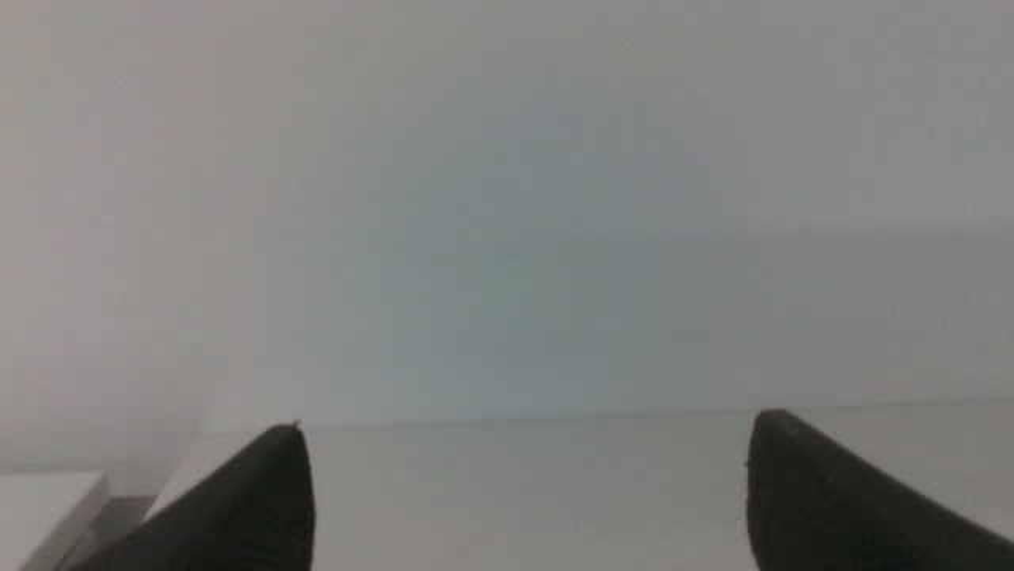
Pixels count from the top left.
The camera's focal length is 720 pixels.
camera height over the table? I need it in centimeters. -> Roughly 30.7 centimetres.
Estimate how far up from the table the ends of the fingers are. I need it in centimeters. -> Roughly 24.5 centimetres.
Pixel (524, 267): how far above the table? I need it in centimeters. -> Roughly 14.4 centimetres.
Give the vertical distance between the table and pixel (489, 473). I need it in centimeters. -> Roughly 0.0 centimetres.
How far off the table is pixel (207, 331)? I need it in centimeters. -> Roughly 9.5 centimetres.
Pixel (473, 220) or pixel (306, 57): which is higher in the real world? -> Pixel (306, 57).
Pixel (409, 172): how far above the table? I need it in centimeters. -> Roughly 22.9 centimetres.
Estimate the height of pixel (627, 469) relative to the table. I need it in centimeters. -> Roughly 0.0 centimetres.
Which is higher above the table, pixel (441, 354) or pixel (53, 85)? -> Pixel (53, 85).
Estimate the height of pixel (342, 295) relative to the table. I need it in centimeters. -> Roughly 12.4 centimetres.
